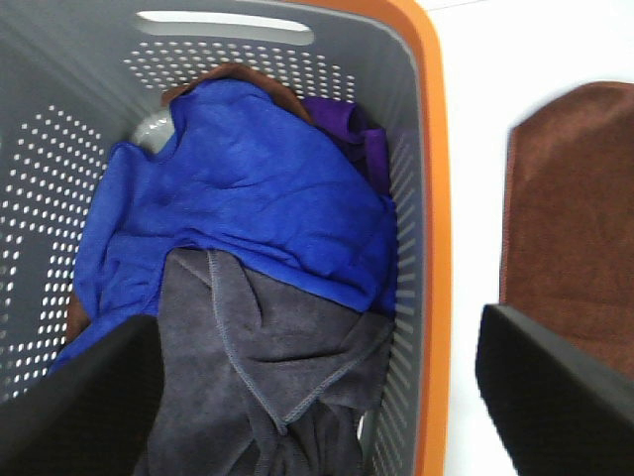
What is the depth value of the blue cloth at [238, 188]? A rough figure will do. around 39 centimetres
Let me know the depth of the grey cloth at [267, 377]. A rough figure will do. around 36 centimetres
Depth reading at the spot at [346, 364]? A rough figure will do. around 36 centimetres
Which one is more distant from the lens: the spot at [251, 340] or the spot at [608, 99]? the spot at [608, 99]
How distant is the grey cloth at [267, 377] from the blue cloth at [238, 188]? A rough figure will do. around 14 centimetres
